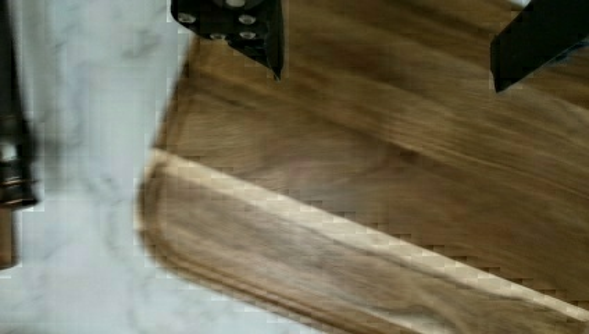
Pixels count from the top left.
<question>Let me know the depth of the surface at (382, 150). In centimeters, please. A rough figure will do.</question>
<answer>Approximately 35 centimeters.</answer>
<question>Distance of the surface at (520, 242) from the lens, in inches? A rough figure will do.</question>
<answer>About 14 inches from the camera.</answer>
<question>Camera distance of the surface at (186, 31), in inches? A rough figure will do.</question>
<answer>It's roughly 14 inches from the lens.</answer>
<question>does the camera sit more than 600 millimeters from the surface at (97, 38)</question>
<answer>no</answer>
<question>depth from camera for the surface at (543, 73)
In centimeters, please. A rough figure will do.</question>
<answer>The depth is 37 centimeters.</answer>
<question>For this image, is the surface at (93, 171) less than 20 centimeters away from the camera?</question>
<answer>no</answer>
